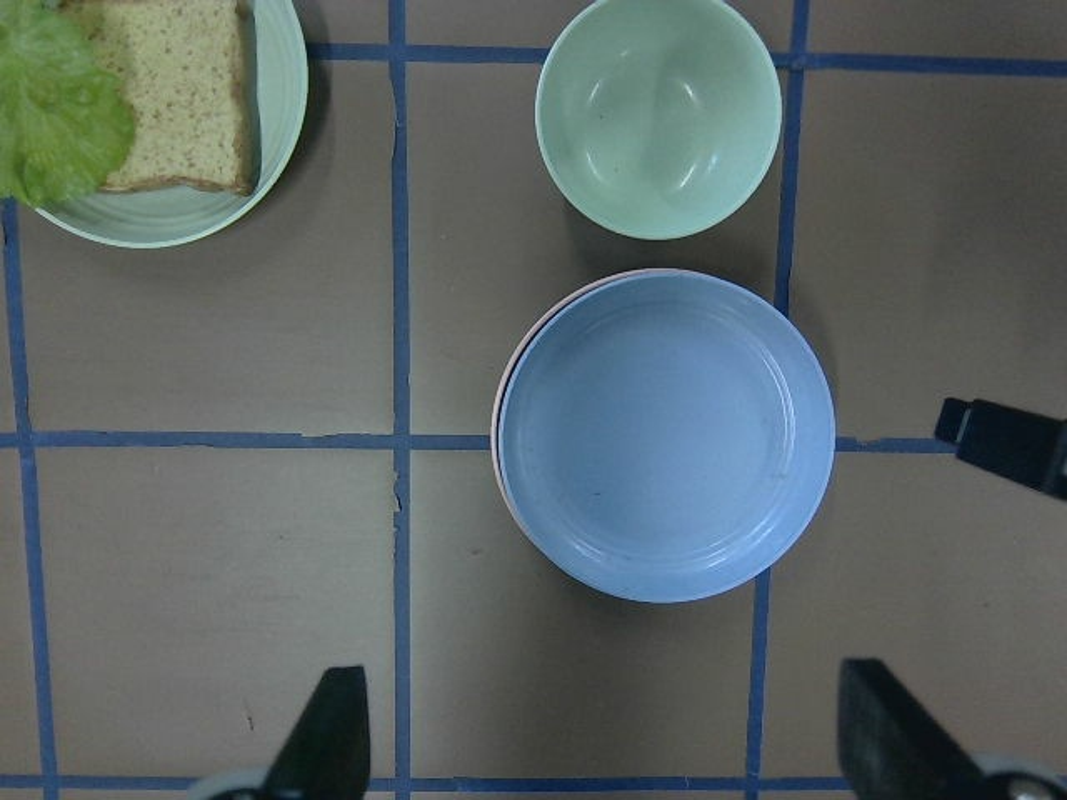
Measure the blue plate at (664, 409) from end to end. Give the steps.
Actual size: about 20.3 cm
Endpoints: (546, 554), (782, 317)
Apparent size = sqrt((782 - 546)^2 + (554 - 317)^2) = 334 px
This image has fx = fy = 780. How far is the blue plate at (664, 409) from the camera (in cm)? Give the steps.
Depth = focal length * actual size / apparent size = 780 * 20.3 / 334 = 47.4 cm
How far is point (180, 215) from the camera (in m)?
0.47
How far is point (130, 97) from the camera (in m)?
0.44
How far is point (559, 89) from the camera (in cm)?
44.4
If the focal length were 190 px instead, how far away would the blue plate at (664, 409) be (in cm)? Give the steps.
Depth = focal length * actual size / apparent size = 190 * 20.3 / 334 = 11.5 cm
